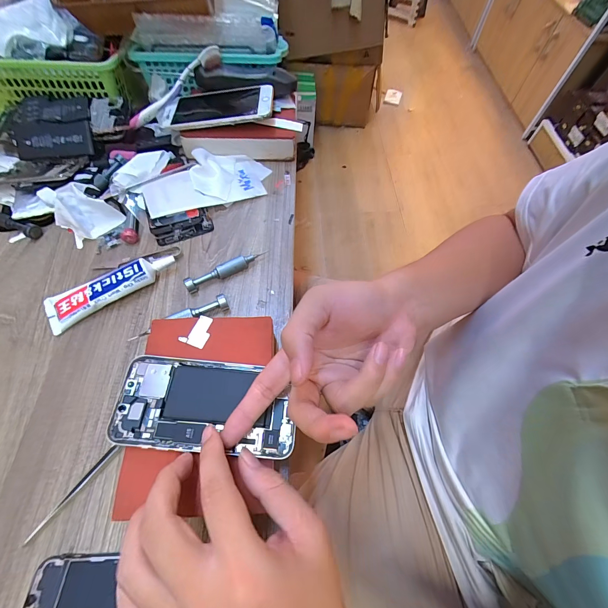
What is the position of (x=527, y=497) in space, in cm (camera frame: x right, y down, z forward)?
(19.3, 16.7, 26.8)

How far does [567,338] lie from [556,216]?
12.0 cm

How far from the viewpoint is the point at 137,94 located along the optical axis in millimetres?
495

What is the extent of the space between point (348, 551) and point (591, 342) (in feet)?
1.122

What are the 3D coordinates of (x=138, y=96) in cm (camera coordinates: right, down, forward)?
(-26.6, -33.3, 49.8)

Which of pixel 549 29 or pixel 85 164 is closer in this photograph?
pixel 85 164

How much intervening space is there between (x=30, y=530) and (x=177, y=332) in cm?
18.7

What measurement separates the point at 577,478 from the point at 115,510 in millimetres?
339

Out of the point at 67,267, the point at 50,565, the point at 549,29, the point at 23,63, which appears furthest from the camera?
the point at 549,29

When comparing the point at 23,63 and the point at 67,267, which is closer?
the point at 67,267

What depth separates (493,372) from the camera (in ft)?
0.996

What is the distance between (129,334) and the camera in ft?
1.079

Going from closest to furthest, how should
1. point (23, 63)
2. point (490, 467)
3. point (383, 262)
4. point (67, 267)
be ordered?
1. point (490, 467)
2. point (67, 267)
3. point (23, 63)
4. point (383, 262)

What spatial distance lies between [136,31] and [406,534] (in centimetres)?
74.7

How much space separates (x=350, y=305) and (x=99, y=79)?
0.502 meters

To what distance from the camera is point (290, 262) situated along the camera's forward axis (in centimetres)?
38.0

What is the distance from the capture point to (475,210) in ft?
4.734

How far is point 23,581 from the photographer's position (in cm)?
23.3

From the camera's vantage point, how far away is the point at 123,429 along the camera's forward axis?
0.243m

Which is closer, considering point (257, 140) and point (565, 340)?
point (565, 340)

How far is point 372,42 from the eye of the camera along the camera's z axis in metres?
1.355

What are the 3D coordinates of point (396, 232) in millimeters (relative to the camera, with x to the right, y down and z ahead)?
(411, -318, 1380)

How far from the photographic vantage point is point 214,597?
0.518 ft
